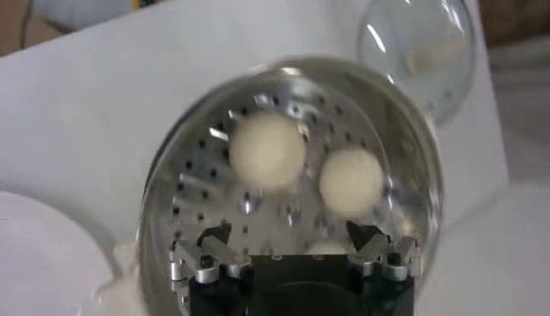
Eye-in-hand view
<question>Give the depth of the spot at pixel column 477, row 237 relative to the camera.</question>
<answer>0.591 metres.</answer>
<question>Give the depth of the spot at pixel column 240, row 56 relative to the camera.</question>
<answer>0.420 metres.</answer>
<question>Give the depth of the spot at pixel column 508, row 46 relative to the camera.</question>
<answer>1.041 metres.</answer>
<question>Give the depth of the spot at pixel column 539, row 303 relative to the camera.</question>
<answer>0.436 metres.</answer>
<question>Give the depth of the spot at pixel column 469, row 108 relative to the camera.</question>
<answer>0.576 metres.</answer>
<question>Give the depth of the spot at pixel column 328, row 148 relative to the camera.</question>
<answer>0.320 metres.</answer>
